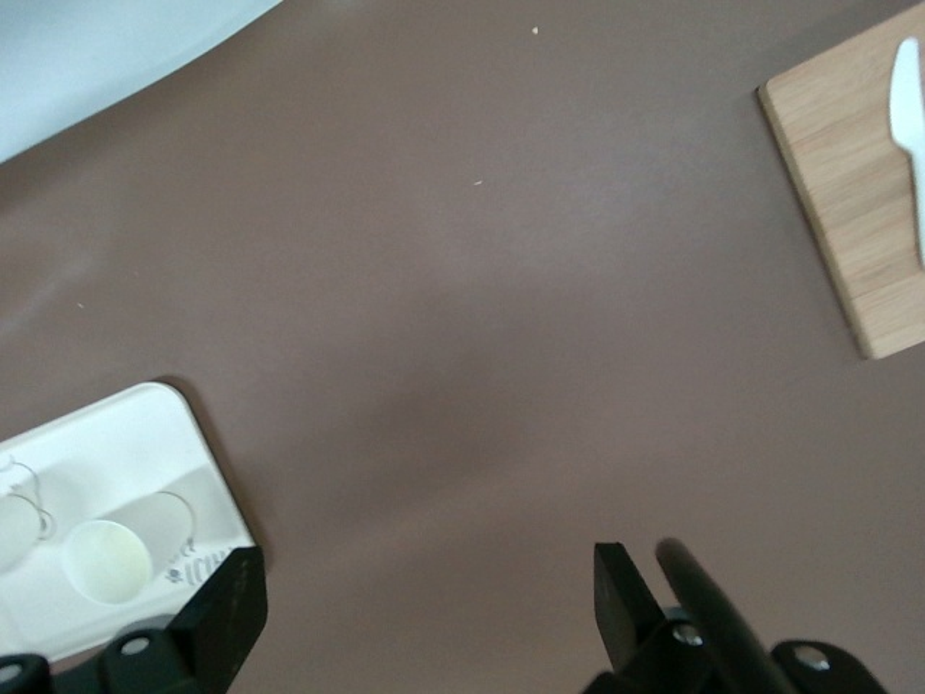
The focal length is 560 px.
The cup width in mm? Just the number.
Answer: 66
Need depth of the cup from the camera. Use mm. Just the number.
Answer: 484
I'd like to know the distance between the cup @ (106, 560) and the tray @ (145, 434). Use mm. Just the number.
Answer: 112
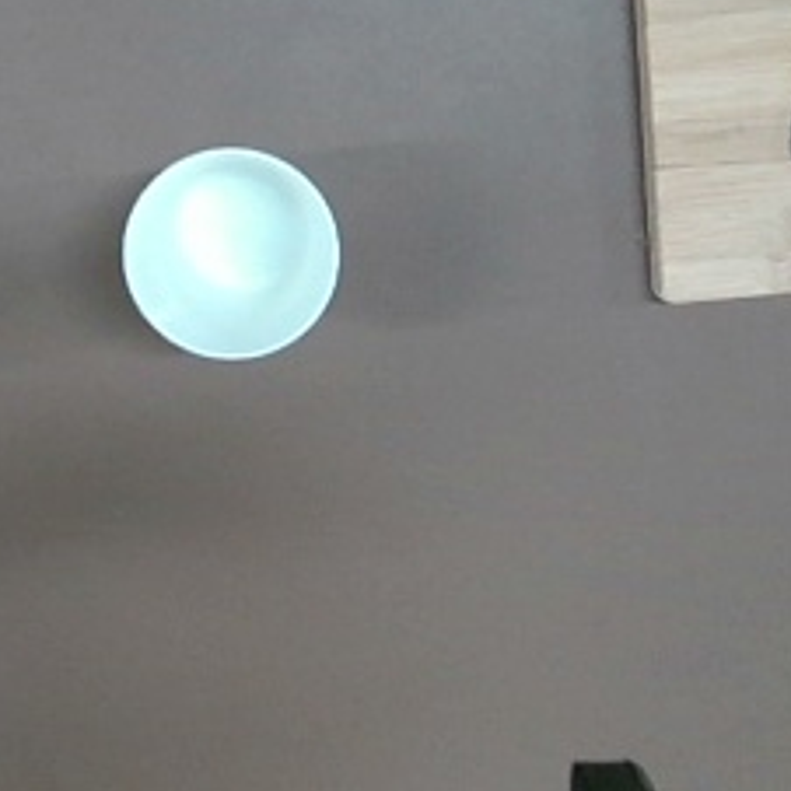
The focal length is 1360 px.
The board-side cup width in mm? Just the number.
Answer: 79
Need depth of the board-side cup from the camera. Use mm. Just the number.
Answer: 543
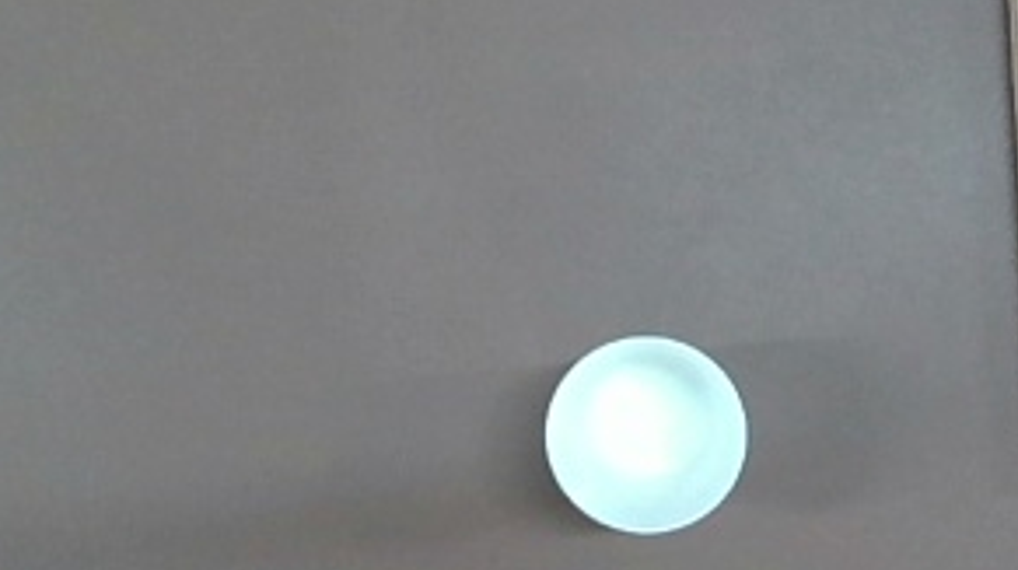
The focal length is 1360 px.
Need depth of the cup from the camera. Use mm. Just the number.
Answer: 571
